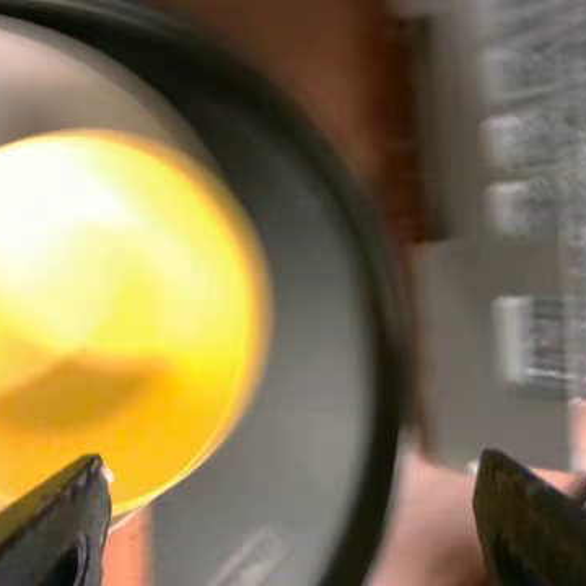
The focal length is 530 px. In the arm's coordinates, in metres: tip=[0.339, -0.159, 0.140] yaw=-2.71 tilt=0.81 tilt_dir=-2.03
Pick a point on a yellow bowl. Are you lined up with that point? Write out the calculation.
Yellow bowl: at (57, 334)
Spot straight below the gripper: (63, 382)
Offset right in the image: about -0.002 m
Offset up in the image: about 0.019 m
Image right, in the arm's axes = (cos(yaw), sin(yaw)) = (cos(-2.71), sin(-2.71)) = (-0.908, -0.418)
Image up, in the arm's axes = (-sin(yaw), cos(yaw)) = (0.418, -0.908)
Move = offset right * image right + offset up * image up = -0.002 * (-0.908, -0.418) + 0.019 * (0.418, -0.908) = (0.010, -0.016) m
Target = tip + move = (0.339, -0.159) + (0.010, -0.016) = (0.349, -0.175) m
Distance to move = sqrt(0.010^2 + (-0.016)^2) = 0.019 m
Lined up (within 0.02 m)? 0.019 < 0.02, so yes
